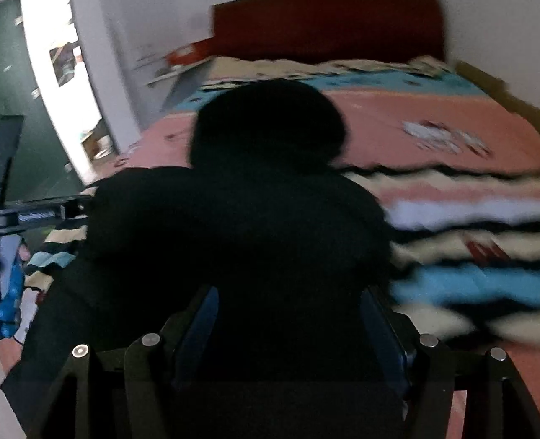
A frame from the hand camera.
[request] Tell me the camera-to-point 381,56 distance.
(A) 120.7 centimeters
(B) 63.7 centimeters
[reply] (A)
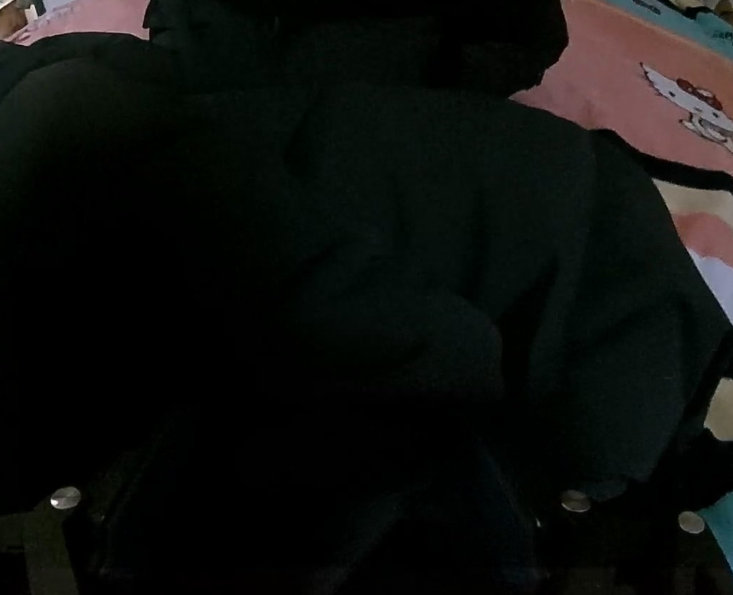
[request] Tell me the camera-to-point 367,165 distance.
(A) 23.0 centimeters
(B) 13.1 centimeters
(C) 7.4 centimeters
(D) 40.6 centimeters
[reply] (B)
